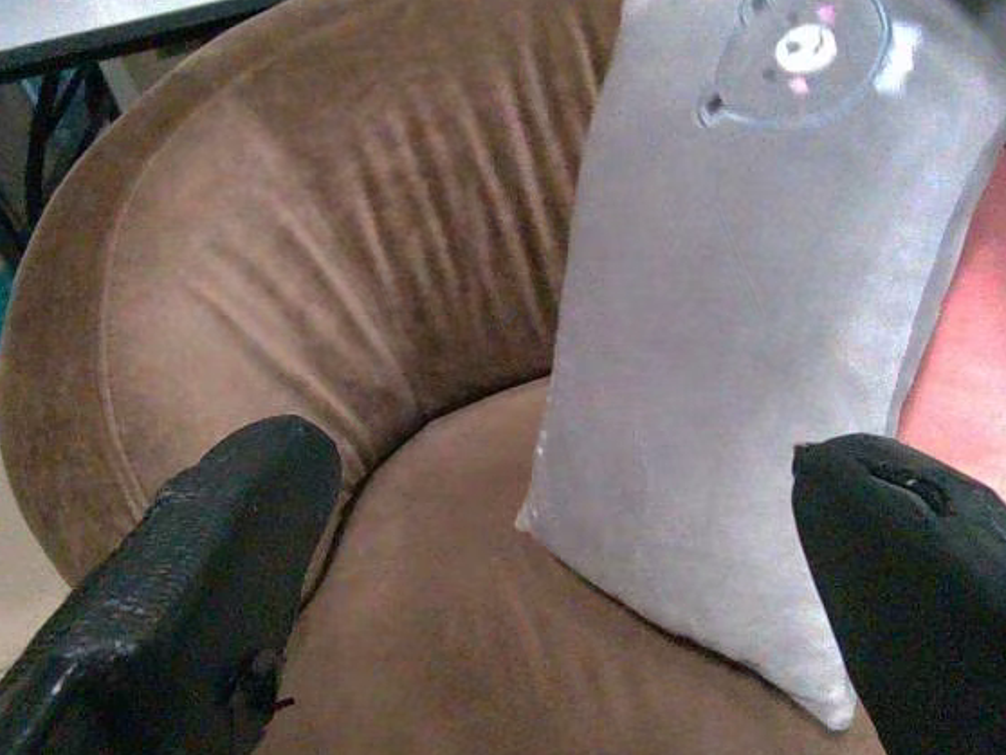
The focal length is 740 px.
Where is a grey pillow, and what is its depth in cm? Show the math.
Position in the image: (761, 330)
Opposite edges: (575, 216), (927, 341)
Span in the image = √((927 - 575)² + (341 - 216)²) = 374 px
Physical span ≈ 21.1 cm
Distance = focal length · physical span / span in the image = 740 · 21.1 / 374 = 41.7 cm
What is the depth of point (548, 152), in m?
0.657
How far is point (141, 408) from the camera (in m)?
0.485
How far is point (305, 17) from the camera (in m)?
0.621
